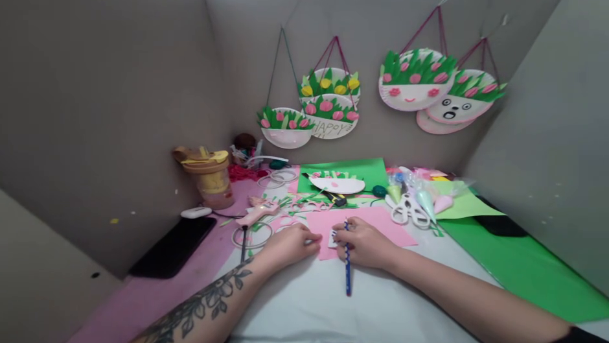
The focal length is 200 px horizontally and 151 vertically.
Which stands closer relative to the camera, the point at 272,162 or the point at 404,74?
the point at 404,74

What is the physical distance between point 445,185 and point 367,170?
232 millimetres

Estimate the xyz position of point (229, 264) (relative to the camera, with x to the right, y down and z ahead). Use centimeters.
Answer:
(-13.4, 22.3, 37.3)

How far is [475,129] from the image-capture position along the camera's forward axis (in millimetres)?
596

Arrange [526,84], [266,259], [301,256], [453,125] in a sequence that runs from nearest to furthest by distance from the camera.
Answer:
[266,259] < [301,256] < [526,84] < [453,125]

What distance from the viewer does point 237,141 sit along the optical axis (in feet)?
2.27

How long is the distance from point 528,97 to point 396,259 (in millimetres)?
601

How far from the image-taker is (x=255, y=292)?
297mm

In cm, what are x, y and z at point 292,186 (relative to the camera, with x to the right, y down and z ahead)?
(-3.5, 6.2, 62.3)

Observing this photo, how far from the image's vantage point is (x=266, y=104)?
0.62 meters

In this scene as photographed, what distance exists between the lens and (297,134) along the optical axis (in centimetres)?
65.7

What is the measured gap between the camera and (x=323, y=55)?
1.687 ft

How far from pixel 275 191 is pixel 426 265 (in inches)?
16.45

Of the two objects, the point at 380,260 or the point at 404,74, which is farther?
the point at 404,74

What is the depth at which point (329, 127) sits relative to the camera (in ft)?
2.06

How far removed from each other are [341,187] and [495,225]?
37.7 centimetres

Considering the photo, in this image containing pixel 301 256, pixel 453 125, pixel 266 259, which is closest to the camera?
pixel 266 259

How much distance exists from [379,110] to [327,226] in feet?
1.51

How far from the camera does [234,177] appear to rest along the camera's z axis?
25.97 inches

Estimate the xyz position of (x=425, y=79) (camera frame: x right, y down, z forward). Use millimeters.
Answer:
(307, -313, 503)

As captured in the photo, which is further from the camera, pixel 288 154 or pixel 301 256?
pixel 288 154

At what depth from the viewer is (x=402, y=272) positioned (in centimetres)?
31.4

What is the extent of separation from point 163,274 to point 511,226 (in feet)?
2.40
